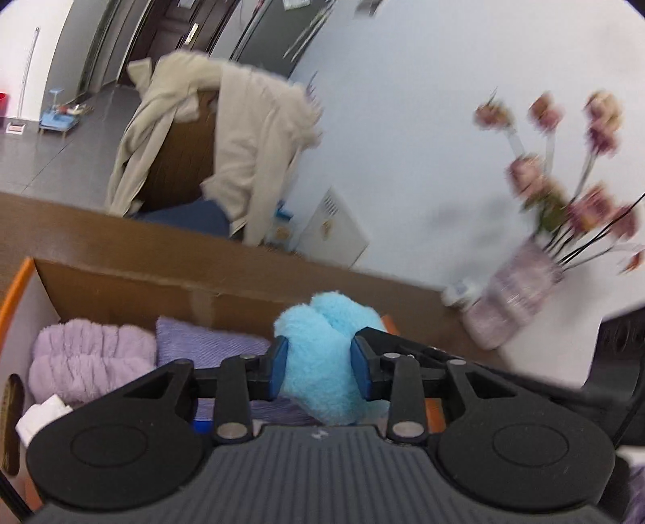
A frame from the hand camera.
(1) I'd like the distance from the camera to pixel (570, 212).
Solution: 35.2 cm
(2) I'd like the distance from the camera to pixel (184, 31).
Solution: 265.4 cm
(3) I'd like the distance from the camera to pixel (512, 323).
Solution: 51.2 cm
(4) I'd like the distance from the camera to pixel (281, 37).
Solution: 195.4 cm
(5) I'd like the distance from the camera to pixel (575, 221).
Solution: 34.7 cm
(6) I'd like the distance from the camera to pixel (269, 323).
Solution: 25.0 cm
